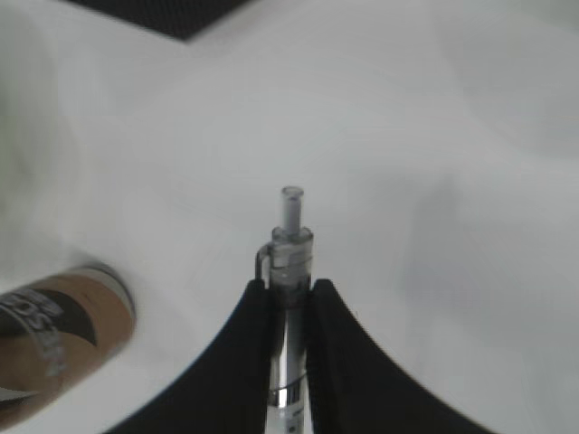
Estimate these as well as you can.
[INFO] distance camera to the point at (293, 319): 11.4 cm
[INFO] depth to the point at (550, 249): 19.3 cm
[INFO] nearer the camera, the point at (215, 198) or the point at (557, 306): the point at (557, 306)
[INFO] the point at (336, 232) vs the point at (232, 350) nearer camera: the point at (232, 350)
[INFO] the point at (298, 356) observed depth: 11.9 cm
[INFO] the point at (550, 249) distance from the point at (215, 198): 16.0 cm
